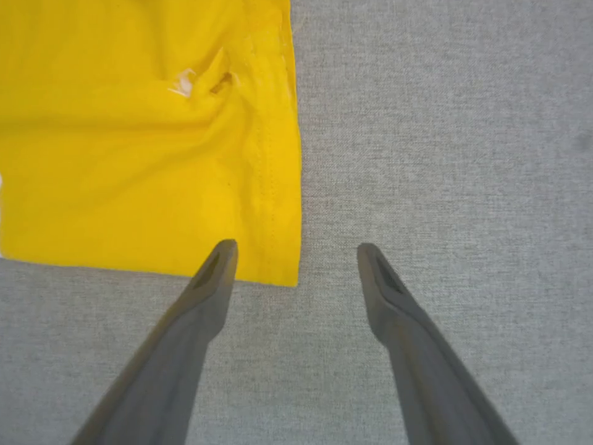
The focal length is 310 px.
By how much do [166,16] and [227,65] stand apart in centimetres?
4.3

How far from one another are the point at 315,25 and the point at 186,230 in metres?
0.12

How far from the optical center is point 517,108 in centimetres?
14.4

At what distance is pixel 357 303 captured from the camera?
0.14 metres

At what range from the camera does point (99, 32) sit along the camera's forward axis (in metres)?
0.14

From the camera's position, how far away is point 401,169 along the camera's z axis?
14.2 centimetres

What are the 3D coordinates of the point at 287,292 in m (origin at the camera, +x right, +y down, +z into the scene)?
(-0.004, 0.032, 0.140)

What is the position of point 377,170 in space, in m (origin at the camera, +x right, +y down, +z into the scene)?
(0.037, -0.024, 0.141)

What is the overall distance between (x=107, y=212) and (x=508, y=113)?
0.638ft

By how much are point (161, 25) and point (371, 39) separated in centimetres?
10.2

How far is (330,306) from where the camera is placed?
14.1 centimetres

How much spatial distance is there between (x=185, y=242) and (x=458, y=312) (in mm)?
129

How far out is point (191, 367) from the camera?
0.07m

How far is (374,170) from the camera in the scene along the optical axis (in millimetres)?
141

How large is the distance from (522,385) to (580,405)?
0.105 ft

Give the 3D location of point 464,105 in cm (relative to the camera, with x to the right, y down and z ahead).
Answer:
(7.8, -5.5, 14.3)

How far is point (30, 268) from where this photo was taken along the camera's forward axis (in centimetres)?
14.1

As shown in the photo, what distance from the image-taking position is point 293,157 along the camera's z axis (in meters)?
0.13
